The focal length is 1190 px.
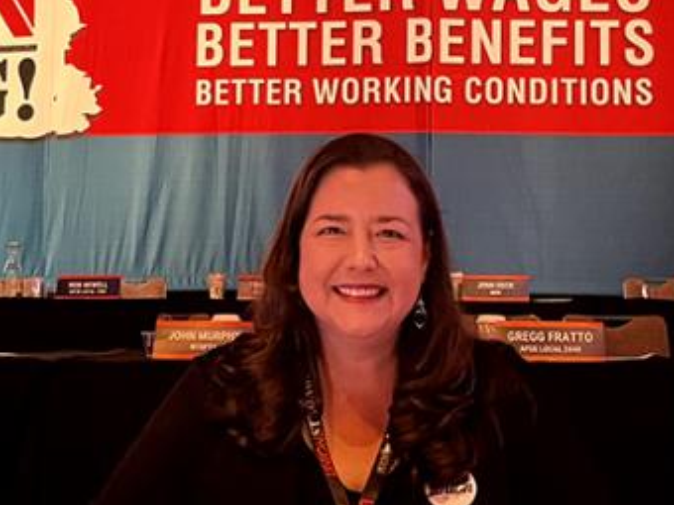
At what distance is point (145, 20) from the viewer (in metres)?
6.63

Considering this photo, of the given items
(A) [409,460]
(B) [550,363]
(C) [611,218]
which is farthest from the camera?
(C) [611,218]

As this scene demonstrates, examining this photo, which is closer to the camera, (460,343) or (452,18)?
(460,343)

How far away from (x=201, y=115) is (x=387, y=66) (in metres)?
1.07

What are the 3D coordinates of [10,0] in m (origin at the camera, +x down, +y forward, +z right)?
(-1.43, 6.68, -1.85)

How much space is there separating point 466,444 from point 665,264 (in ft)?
16.9

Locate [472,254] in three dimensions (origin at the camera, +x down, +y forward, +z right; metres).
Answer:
(0.01, 6.39, 0.73)

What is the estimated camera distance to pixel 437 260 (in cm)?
161

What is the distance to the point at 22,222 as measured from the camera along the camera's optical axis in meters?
6.63

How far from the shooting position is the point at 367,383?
153cm

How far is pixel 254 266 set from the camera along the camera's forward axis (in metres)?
6.48

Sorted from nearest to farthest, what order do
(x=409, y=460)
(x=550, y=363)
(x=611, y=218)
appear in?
(x=409, y=460) < (x=550, y=363) < (x=611, y=218)

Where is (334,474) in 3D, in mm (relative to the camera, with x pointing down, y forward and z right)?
(264, 1417, -4)

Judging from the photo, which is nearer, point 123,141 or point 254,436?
point 254,436

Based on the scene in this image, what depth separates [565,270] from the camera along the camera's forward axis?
6360mm

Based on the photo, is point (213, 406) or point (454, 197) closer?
point (213, 406)

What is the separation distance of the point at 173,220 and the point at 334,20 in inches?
55.6

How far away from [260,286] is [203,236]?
4.93 metres

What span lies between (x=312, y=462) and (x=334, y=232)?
284mm

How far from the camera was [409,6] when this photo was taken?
256 inches

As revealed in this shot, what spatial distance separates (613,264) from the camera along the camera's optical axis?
635cm

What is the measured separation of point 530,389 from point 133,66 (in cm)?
546

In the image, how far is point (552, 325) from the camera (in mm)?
2774
